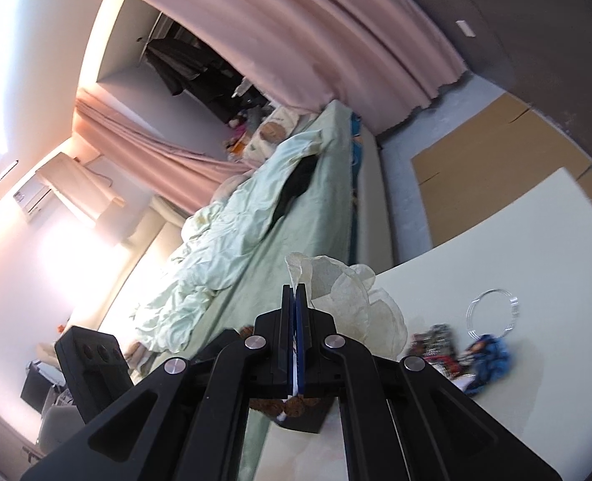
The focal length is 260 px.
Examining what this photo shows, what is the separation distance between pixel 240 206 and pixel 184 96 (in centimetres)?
198.5

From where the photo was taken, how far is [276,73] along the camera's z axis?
127.8cm

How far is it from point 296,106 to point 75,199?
2.14 meters

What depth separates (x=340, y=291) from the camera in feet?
0.47

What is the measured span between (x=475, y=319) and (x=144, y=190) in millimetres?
3004

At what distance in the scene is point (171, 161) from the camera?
2.06 meters

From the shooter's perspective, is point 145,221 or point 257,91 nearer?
point 145,221

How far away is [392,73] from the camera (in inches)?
46.66

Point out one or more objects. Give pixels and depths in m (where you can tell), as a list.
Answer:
- translucent cream pouch [344,293]: 0.143 m
- clear bangle [492,310]

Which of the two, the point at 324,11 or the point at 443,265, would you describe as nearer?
the point at 443,265

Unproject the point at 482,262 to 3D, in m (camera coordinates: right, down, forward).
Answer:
(0.196, 0.026, 0.218)

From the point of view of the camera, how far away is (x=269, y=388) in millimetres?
70

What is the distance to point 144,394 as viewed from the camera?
54mm

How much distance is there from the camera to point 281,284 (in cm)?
56.8

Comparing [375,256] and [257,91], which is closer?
[375,256]

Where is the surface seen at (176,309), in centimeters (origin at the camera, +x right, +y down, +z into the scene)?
(-54.6, 32.2, 105.8)

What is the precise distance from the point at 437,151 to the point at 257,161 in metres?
1.37

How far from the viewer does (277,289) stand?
0.57 meters
